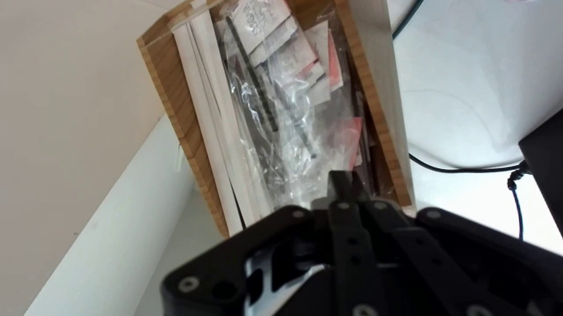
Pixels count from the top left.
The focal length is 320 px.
Input: Please determine whether the point at (462, 35) is closer to the camera than the point at (220, 246).
Output: No.
Input: Please determine whether the point at (361, 115) is closer to the camera than the point at (75, 220).
Output: Yes.
Input: Please determine whether the point at (467, 74) is closer to the camera than the point at (257, 59).
Output: No.
Input: What is the distance between the camera and the point at (345, 87)? [metres] Leave out the unit.
Output: 0.219
